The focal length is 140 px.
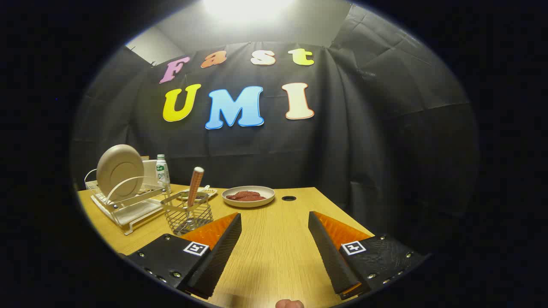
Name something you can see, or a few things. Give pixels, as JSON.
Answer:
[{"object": "smaller tray", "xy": [201, 192]}]

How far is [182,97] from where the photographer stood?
700 millimetres

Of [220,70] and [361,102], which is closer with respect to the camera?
[361,102]

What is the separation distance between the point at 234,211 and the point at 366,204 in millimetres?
644

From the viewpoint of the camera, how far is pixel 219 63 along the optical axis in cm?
73.1

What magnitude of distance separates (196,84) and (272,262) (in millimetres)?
1097

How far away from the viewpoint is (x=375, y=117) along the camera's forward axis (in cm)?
58.3

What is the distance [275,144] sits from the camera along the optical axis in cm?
74.8

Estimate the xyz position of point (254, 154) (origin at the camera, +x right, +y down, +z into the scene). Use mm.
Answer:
(-131, -33, 744)

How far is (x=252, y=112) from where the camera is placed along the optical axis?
0.746 metres

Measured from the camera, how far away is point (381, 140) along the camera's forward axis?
0.562 m

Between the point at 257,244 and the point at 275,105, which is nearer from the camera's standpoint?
the point at 257,244

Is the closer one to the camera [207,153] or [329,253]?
[329,253]

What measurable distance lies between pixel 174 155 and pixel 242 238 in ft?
2.555

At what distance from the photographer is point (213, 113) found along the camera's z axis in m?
0.729

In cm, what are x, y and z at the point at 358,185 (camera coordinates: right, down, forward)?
(43.2, 16.0, 66.1)

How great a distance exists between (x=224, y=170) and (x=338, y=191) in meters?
0.661

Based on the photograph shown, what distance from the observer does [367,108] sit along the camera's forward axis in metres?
0.617
